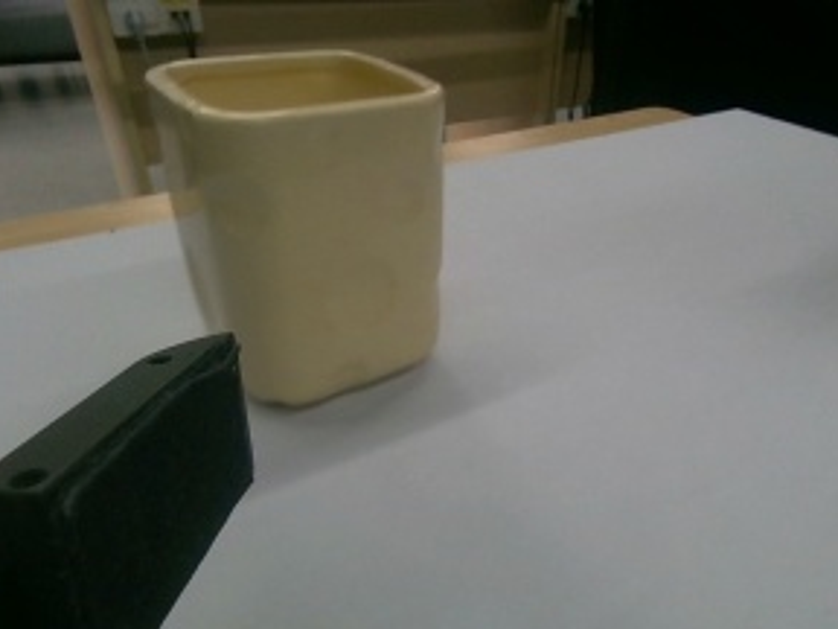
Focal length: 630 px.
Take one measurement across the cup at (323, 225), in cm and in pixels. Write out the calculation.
True span ≈ 13.3 cm
Opposite edges: (286, 52), (358, 385)
Span in the image = √((358 − 286)² + (385 − 52)²) = 341 px
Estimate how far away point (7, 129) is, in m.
2.645
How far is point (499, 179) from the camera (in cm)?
46.7
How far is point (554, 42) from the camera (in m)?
1.829
